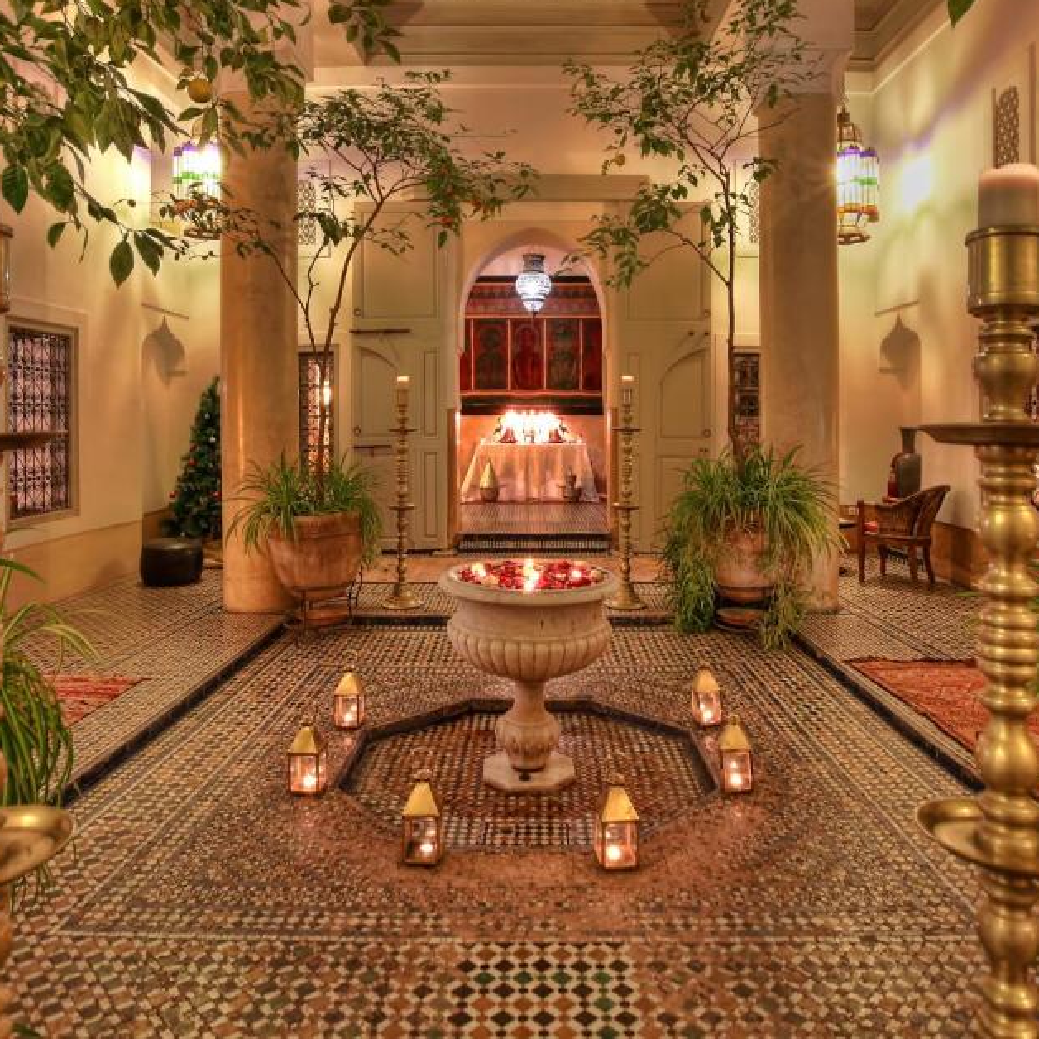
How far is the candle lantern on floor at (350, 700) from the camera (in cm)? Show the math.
Edges: (349, 670), (349, 731)
Actual span ≈ 24.5 cm
Apparent span = 731 - 670 = 61 px
Focal length ≈ 840 px
Distance from the camera = focal length · actual span / apparent span = 840 · 24.5 / 61 = 337.4 cm
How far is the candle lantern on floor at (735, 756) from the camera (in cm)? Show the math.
Edges: (731, 717), (738, 794)
Actual span ≈ 25.2 cm
Apparent span = √((738 - 731)² + (794 - 717)²) = 77 px
Distance from the camera = focal length · actual span / apparent span = 840 · 25.2 / 77 = 274.9 cm
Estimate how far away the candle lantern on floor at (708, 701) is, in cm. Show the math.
Edges: (702, 666), (708, 728)
Actual span ≈ 24.9 cm
Apparent span = √((708 - 702)² + (728 - 666)²) = 62 px
Distance from the camera = focal length · actual span / apparent span = 840 · 24.9 / 62 = 337.4 cm
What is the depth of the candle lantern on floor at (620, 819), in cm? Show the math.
Edges: (618, 779), (615, 870)
Actual span ≈ 24.4 cm
Apparent span = √((618 - 615)² + (870 - 779)²) = 91 px
Distance from the camera = focal length · actual span / apparent span = 840 · 24.4 / 91 = 225.2 cm
